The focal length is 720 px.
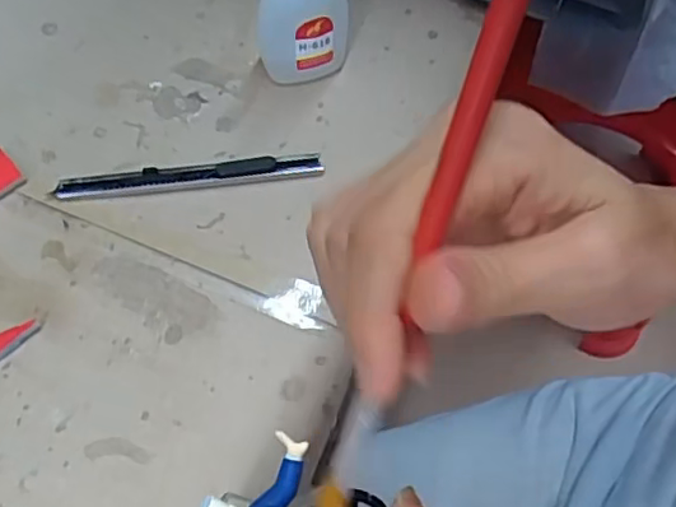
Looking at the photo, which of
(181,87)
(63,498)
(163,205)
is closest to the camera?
(63,498)

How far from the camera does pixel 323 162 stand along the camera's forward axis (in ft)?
1.126

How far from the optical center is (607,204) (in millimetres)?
185

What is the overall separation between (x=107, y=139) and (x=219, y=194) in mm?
67

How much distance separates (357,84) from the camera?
373 millimetres

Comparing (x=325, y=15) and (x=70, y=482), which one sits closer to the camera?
(x=70, y=482)

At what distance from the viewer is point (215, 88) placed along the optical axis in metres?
0.368

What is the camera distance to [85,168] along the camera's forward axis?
33.4cm

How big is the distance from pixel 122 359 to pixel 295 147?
0.432 feet

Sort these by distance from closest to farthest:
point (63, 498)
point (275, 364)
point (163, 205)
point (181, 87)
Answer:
point (63, 498)
point (275, 364)
point (163, 205)
point (181, 87)

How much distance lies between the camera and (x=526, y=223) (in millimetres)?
190

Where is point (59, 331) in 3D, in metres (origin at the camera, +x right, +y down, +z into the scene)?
(-0.117, 0.033, 0.293)

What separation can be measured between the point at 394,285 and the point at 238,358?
0.137 m

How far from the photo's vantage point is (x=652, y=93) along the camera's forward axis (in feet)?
2.024

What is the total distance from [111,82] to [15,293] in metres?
0.128

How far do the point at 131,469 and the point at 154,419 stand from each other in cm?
2.1

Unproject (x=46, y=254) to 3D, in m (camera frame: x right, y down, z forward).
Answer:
(-0.130, 0.000, 0.311)

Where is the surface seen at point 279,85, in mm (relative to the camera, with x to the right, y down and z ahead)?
(-30, -87, 369)

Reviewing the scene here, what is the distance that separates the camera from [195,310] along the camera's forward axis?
0.304 meters

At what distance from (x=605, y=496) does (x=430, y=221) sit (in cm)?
29.8

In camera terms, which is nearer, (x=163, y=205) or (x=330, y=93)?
(x=163, y=205)

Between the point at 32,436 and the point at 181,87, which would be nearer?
the point at 32,436

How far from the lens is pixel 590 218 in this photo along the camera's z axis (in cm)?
18.4
